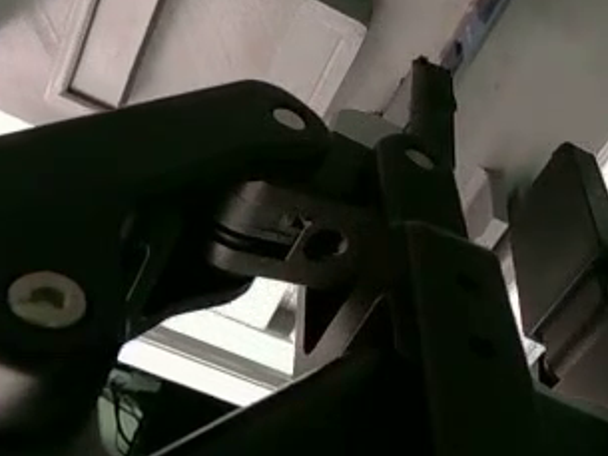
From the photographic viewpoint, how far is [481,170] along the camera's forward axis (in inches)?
8.50

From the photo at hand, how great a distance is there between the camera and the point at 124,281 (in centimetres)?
8.0

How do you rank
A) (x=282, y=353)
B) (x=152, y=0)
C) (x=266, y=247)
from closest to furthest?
(x=266, y=247) → (x=152, y=0) → (x=282, y=353)

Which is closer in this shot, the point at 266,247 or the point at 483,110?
the point at 266,247

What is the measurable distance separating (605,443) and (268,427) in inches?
1.52

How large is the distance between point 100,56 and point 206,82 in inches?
1.05

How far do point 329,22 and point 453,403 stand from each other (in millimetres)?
132

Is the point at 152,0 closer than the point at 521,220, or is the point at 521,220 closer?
the point at 521,220

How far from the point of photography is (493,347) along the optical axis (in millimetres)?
83

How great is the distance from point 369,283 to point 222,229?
0.021 metres

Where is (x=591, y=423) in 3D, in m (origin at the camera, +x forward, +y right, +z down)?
(0.087, 0.033, 0.022)

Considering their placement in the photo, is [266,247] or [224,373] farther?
[224,373]

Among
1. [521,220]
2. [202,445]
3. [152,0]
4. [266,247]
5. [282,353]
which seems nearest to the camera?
[202,445]

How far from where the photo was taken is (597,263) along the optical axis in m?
0.123

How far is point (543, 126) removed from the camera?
207 millimetres

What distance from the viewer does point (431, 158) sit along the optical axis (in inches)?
4.70

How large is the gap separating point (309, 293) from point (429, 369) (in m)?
0.040

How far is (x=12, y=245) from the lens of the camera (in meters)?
0.078

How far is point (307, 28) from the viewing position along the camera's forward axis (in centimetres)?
19.1

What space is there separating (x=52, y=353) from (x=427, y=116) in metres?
0.081

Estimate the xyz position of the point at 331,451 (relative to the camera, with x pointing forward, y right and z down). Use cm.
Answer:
(7.4, 0.3, 2.0)

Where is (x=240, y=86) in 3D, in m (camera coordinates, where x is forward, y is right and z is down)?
(0.116, -0.009, -0.020)

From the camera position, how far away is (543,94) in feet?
0.662
